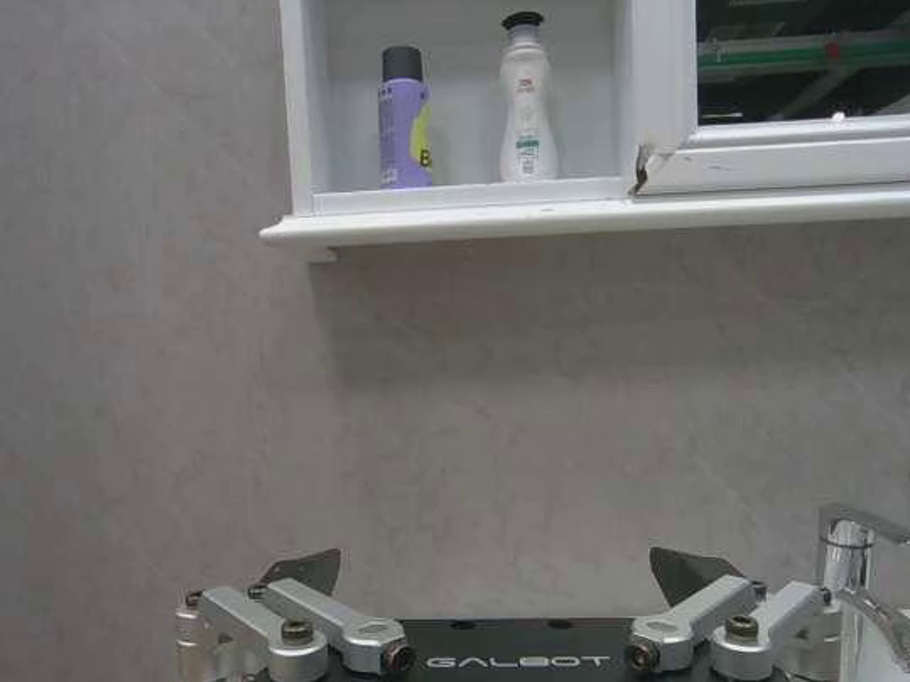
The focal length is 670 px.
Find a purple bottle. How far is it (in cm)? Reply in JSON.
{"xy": [402, 119], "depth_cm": 55.4}
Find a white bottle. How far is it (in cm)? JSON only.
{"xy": [525, 98], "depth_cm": 55.8}
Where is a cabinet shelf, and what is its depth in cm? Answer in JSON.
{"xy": [476, 215], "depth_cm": 51.6}
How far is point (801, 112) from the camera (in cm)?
60.6
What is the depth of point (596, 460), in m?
0.65
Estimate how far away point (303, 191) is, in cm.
52.4
